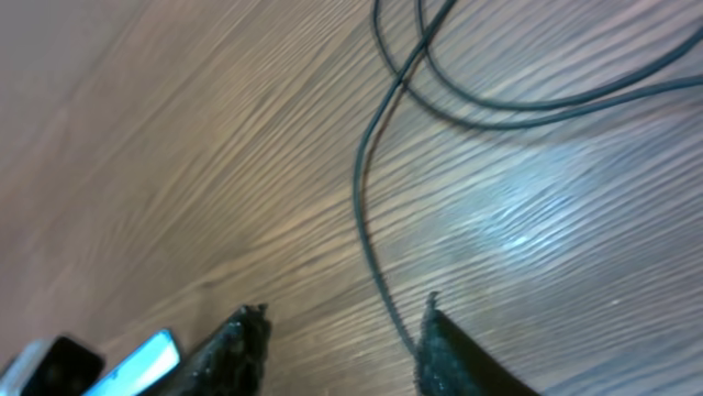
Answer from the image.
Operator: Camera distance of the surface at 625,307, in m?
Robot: 0.184
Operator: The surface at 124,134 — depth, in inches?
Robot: 17.7
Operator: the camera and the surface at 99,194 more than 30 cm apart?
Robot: yes
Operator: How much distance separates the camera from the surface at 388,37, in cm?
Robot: 27.4
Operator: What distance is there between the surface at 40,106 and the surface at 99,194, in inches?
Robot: 8.3
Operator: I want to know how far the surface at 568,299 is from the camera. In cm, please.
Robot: 19.6
